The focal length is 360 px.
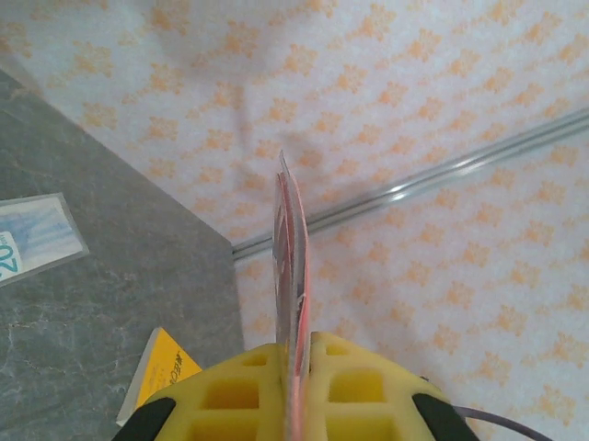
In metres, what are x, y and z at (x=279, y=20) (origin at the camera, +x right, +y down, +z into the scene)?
(-0.015, -0.274, 0.490)

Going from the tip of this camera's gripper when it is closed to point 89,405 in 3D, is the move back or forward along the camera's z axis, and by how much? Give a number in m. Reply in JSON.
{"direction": "forward", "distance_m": 0.309}

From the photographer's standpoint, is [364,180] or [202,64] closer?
[202,64]

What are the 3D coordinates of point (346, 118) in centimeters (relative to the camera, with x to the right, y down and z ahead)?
(10.3, -18.8, 65.8)

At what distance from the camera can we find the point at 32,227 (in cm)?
41.0

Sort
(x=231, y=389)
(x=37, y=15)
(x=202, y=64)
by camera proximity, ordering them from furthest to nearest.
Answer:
(x=202, y=64) > (x=37, y=15) > (x=231, y=389)

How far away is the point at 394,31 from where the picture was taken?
0.536 metres

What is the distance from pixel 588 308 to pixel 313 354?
0.760 metres

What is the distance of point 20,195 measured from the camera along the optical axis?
1.369ft

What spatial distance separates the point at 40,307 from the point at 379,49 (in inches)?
22.42

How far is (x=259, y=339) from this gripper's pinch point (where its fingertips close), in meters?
0.782

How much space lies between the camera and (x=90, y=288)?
0.463m

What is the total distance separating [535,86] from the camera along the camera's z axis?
68.0 cm

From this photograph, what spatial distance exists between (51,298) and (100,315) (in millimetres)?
70

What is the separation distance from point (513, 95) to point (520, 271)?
0.340 m

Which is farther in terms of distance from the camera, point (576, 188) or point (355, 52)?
point (576, 188)

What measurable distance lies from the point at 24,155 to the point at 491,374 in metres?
0.794

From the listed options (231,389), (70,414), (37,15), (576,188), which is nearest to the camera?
(231,389)

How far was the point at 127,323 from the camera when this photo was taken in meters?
0.501

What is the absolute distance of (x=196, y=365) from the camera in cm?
58.8

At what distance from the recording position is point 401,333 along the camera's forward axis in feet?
2.373

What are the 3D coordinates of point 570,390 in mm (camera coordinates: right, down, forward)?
(457, 276, 586)

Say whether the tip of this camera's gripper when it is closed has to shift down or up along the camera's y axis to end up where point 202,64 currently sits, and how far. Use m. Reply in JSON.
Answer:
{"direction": "up", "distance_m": 0.261}

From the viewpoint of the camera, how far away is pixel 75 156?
20.60 inches

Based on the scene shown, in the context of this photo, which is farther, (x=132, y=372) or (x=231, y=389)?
(x=132, y=372)

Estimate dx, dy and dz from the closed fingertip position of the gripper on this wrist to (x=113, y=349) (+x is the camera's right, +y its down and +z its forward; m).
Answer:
(-0.227, 0.130, 0.367)

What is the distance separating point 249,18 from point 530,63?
0.503m
